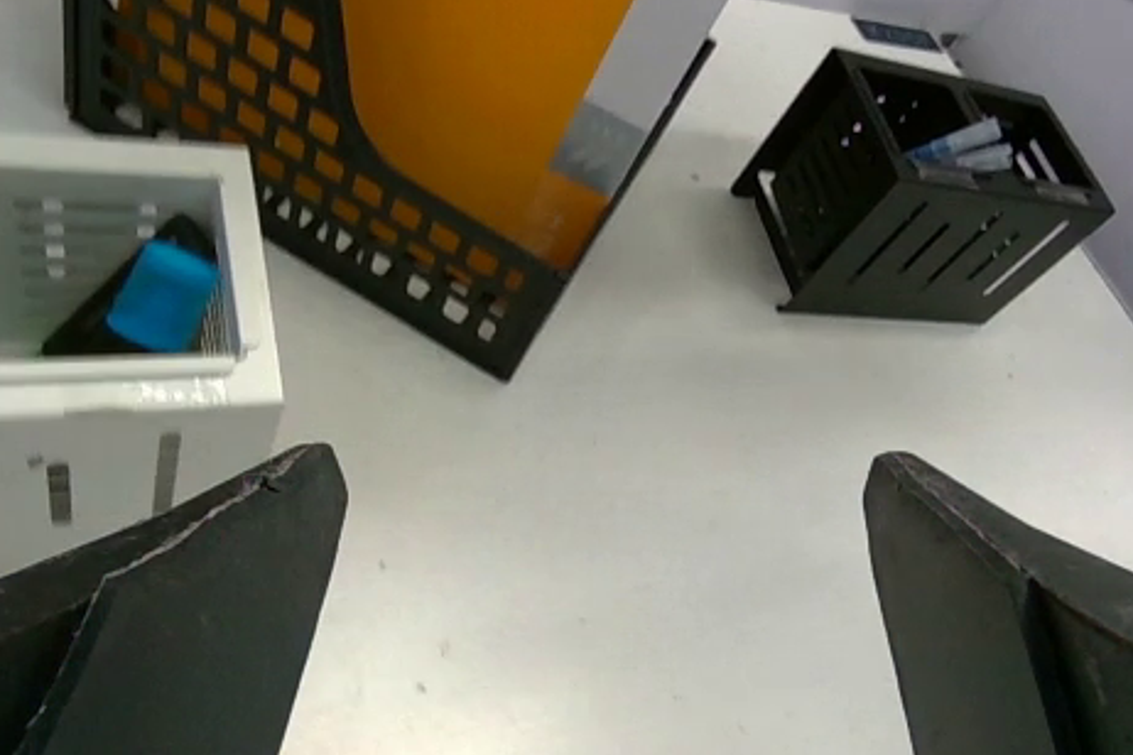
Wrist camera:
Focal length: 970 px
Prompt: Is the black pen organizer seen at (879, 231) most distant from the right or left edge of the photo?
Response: Left

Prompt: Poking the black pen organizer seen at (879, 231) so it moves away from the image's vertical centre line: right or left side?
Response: Left

